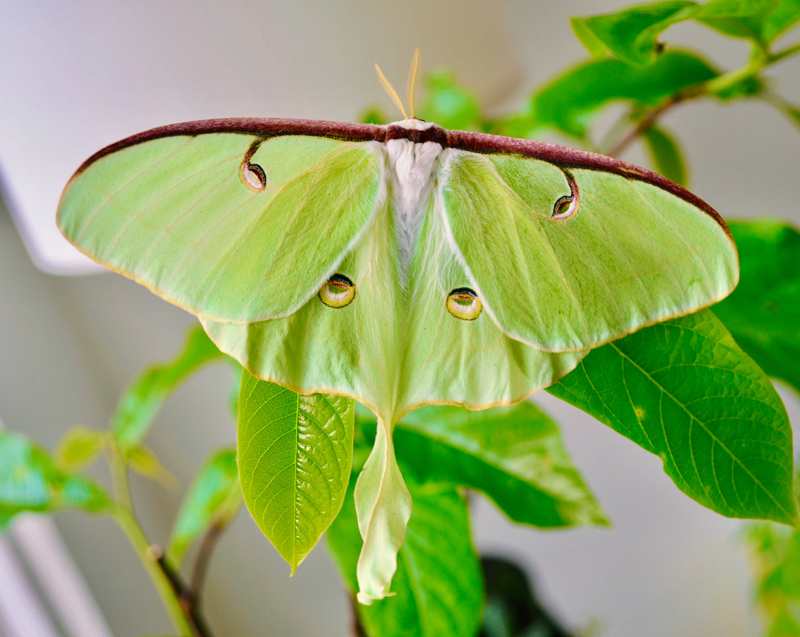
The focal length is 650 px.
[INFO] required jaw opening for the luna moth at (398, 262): 8.5 cm
